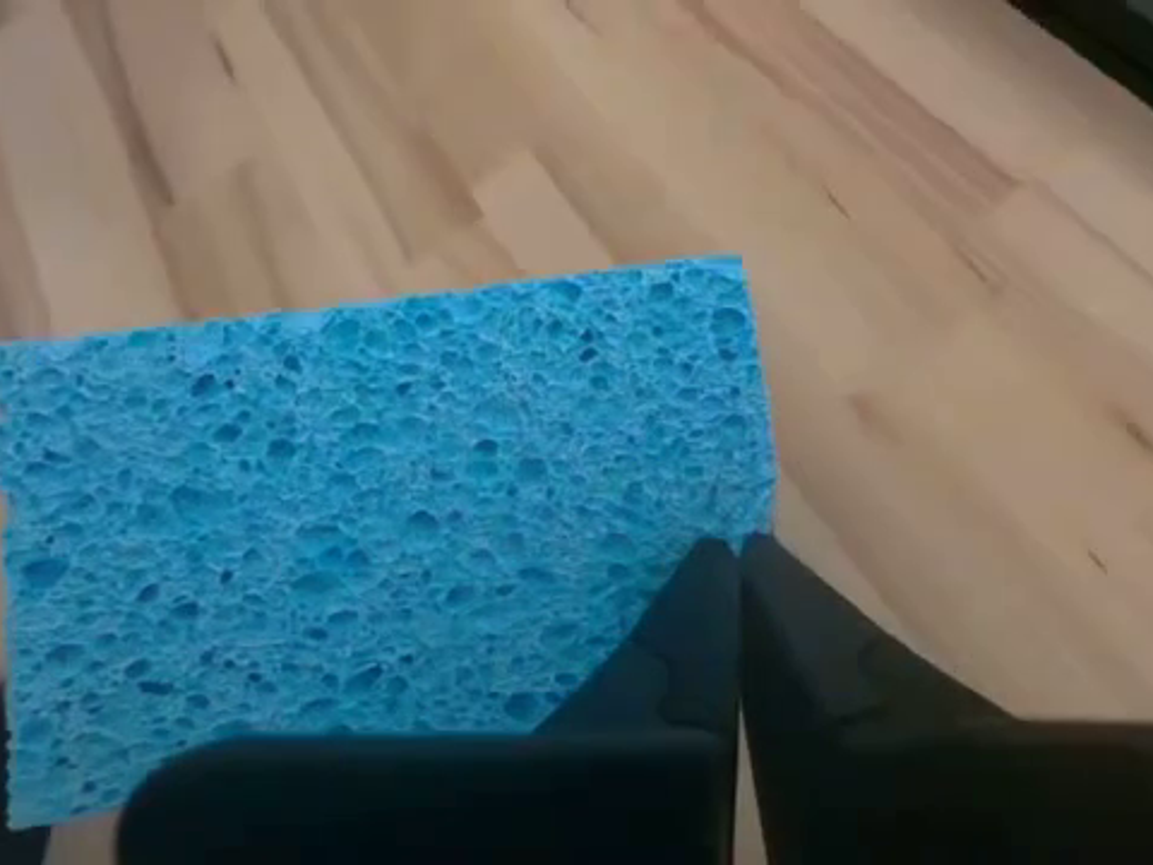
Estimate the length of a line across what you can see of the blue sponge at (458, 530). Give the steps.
Actual span ≈ 10.3 cm
Opposite edges: (8, 586), (773, 491)
Apparent span = sqrt((773 - 8)^2 + (586 - 491)^2) = 771 px
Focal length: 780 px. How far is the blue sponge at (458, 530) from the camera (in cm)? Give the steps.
Depth = focal length * actual span / apparent span = 780 * 10.3 / 771 = 10.4 cm
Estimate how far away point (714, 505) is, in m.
0.109
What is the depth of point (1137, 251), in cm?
18.3
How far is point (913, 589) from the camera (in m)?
0.167
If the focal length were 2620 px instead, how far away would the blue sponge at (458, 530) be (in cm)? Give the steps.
Depth = focal length * actual span / apparent span = 2620 * 10.3 / 771 = 35.0 cm
